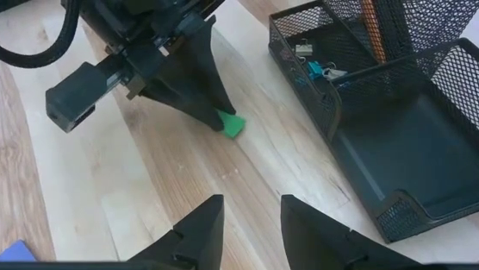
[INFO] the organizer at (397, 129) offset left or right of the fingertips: 0.12 metres right
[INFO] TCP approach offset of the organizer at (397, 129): 0.12 metres
